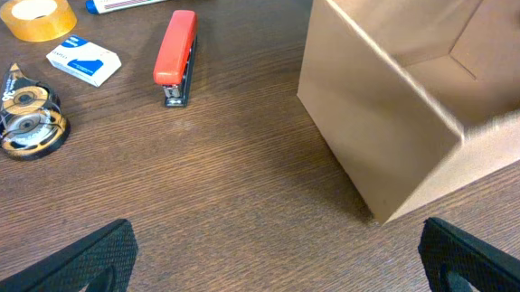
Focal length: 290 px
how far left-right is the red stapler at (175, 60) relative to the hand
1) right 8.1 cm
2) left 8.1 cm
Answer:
2
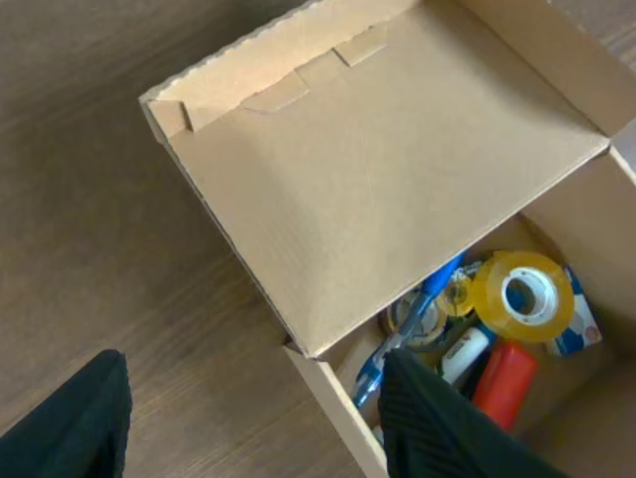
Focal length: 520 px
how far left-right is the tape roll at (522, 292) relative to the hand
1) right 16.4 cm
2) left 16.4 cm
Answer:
1
